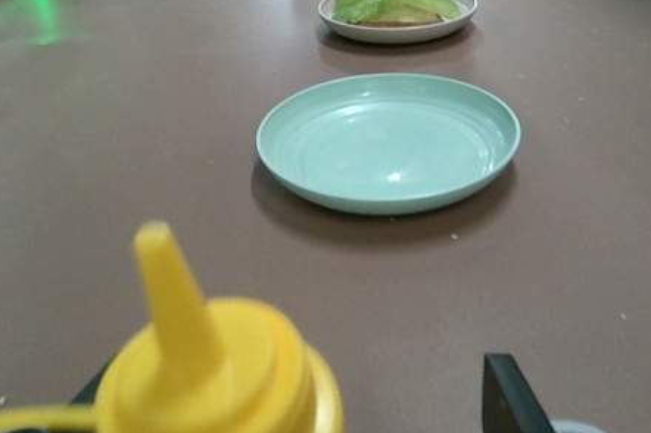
Is the tool tip left of the plate at (x=376, y=143)?
A: No
B: Yes
-> B
Left or right of the claw is the yellow squeeze bottle at (x=218, y=408)?
A: right
B: left
-> B
Along the approach direction, how far is the plate at (x=376, y=143) past the fingertips?
A: 46.2 cm
B: 18.9 cm
C: 29.6 cm
-> C
Teleop check: in the wrist view, should I jog up or down to line up with the plate at (x=376, y=143), and how far?
A: up: 3.7 cm
B: down: 3.7 cm
-> A
